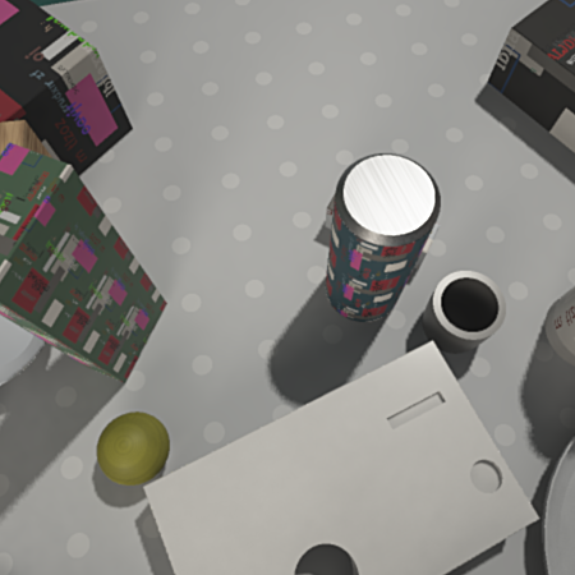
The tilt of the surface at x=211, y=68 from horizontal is 0°.
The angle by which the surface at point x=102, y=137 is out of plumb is 0°.
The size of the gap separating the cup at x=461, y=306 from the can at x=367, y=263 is 1.8 cm.
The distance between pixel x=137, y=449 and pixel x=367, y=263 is 16.9 cm.
